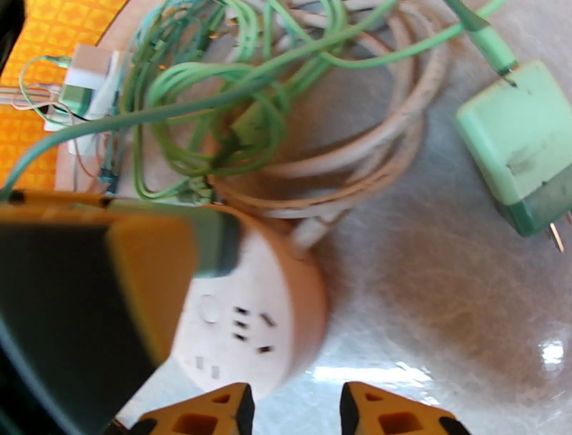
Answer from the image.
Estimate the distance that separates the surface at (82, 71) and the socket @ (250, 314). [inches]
Around 11.9 inches.
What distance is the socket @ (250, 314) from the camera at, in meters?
Around 0.121 meters.
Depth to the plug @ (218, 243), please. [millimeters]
Around 108 millimeters.
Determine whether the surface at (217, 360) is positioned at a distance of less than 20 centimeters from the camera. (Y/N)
Y.
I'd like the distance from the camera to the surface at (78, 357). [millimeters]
Around 47 millimeters.
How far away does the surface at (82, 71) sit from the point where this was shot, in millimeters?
Around 212 millimeters.
